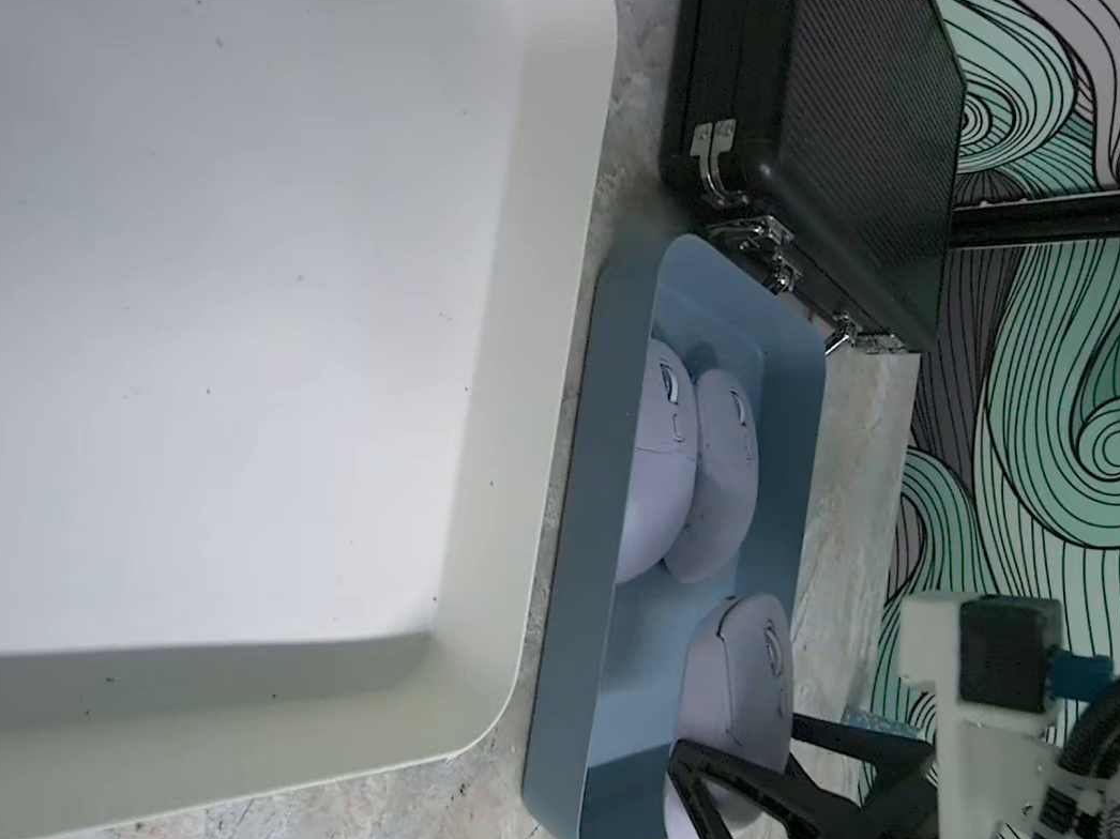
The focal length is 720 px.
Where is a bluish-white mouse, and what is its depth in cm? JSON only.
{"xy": [724, 487], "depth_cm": 37.7}
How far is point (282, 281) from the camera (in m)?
0.216
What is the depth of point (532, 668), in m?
0.326
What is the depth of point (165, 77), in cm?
18.6
